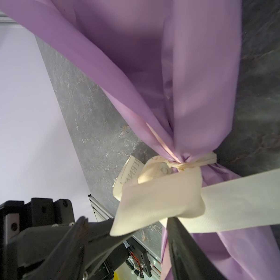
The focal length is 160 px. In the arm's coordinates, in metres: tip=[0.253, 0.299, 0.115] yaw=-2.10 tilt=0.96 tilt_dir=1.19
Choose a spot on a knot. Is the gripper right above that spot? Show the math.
Knot: at (180, 164)
Spot straight below the gripper: (215, 155)
Gap right in the picture ≈ -0.007 m
Gap up in the picture ≈ 0.008 m (measured in the arm's xy plane; from this camera angle, the point appears below the landing spot)
Picture right, in the arm's axes = (cos(yaw), sin(yaw)) = (cos(-2.10), sin(-2.10)) = (-0.505, -0.863)
Picture up, in the arm's axes = (-sin(yaw), cos(yaw)) = (0.863, -0.505)
Move = gap right × picture right + gap up × picture up = -0.007 × (-0.505, -0.863) + 0.008 × (0.863, -0.505) = (0.010, 0.002) m
Goal = tip + move = (0.253, 0.299) + (0.010, 0.002) = (0.263, 0.301) m
Distance to move = √(0.010² + 0.002²) = 0.010 m
Lined up (within 0.02 m)? 0.010 < 0.02, so yes
